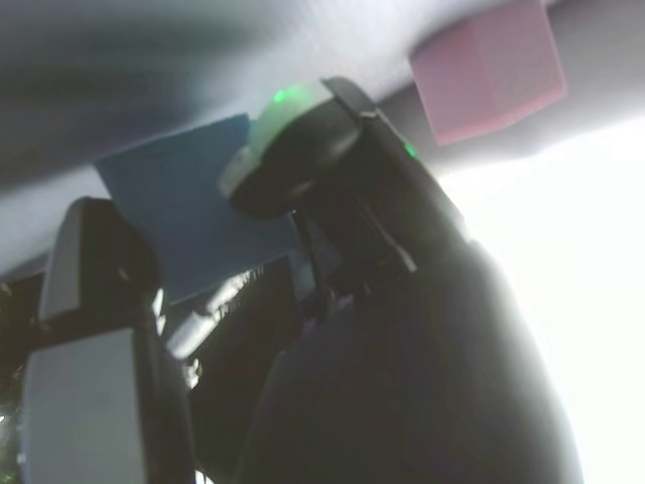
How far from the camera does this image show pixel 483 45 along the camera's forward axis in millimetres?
183

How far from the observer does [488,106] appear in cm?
19.3

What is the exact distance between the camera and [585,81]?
290 mm

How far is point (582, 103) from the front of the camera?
303 millimetres

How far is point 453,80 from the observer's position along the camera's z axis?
8.11 inches

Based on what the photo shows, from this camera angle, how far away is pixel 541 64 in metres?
0.195

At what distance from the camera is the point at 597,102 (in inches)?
11.52
